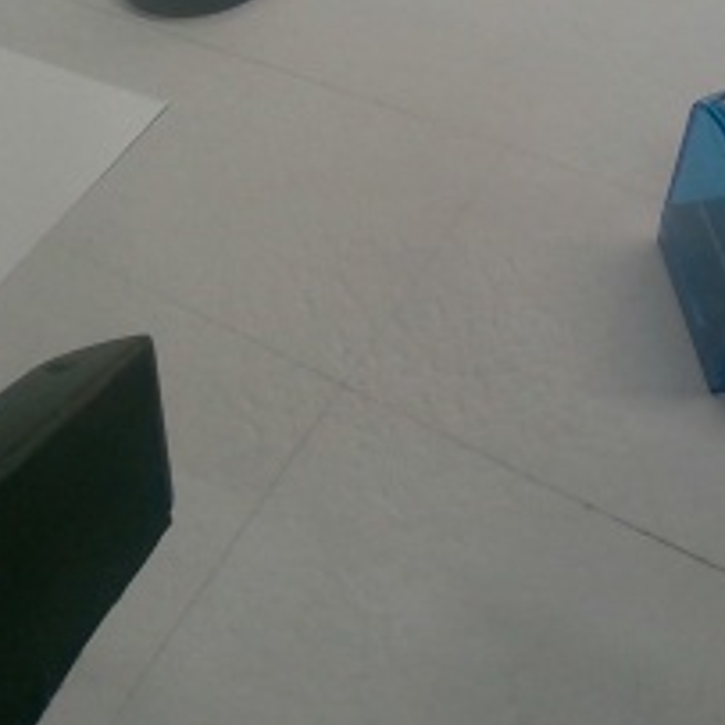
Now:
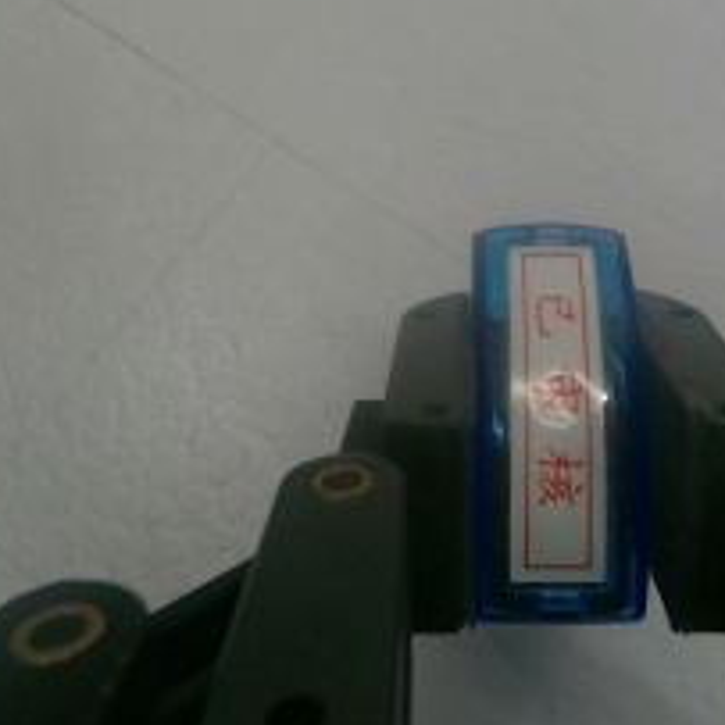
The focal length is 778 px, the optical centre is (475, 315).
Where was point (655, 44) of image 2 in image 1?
out of view
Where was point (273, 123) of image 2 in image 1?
[501, 137]
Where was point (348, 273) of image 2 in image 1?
[575, 212]
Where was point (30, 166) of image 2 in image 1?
[342, 180]
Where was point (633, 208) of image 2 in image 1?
out of view
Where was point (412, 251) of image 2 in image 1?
[615, 195]
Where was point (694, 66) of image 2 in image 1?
out of view
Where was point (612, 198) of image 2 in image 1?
out of view
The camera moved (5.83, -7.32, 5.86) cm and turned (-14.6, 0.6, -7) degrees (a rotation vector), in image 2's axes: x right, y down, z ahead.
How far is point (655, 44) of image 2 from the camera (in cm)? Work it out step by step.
Same point in image 1: out of view, so can't triangulate
Estimated depth ≈ 16.6 cm
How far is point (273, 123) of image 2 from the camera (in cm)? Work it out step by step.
Same point in image 1: (501, 137)
Lens distortion: small
With the camera's turn undone = (501, 137) rotated by (14.6, -0.6, 7) degrees = (532, -84)
Disparity in x = 532 − 273 = 259 px
Pixels from centre = 532 − 475 = 57 px
Depth = (focal length × move right − pixels from centre × move ahead) / disparity = (778 × 5.83 − 57 × 5.86) / 259 = (4535.74 − 334.02) / 259 = 4201.72 / 259 = 16.2 cm
